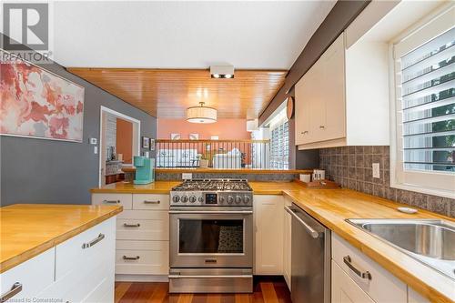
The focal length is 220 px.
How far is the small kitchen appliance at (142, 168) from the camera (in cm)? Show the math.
Endpoints: (144, 155), (144, 184)
Actual size ≈ 33.7 cm
Apparent size = 184 - 155 = 29 px
Depth = focal length * actual size / apparent size = 220 * 33.7 / 29 = 255.7 cm
